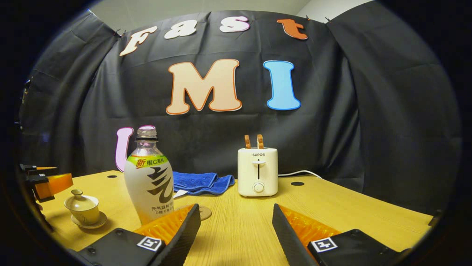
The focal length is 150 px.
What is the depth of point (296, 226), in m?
0.098
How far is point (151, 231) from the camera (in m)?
0.080
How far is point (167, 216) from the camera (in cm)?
10.9
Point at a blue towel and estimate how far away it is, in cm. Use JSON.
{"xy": [198, 183], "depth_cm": 49.8}
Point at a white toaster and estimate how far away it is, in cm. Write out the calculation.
Pixel: (256, 160)
Endpoints: (238, 171), (277, 171)
Size in pixels = 277 − 238 = 39 px
True size ≈ 11.5 cm
Depth = focal length × true size ÷ size in pixels = 150 × 11.5 ÷ 39 = 44.2 cm
